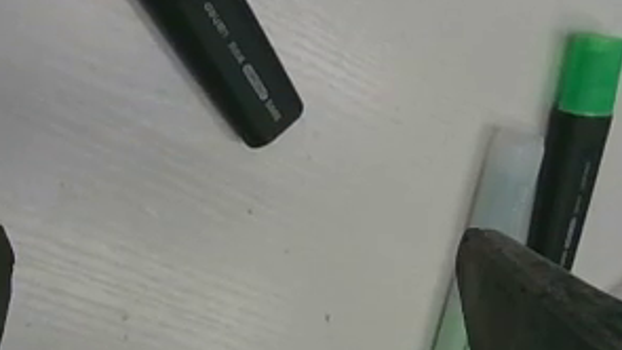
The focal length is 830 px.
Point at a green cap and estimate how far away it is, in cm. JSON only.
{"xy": [593, 57], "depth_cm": 32.9}
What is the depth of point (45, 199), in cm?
25.0
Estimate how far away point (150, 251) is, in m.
0.271
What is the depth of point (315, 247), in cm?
30.3
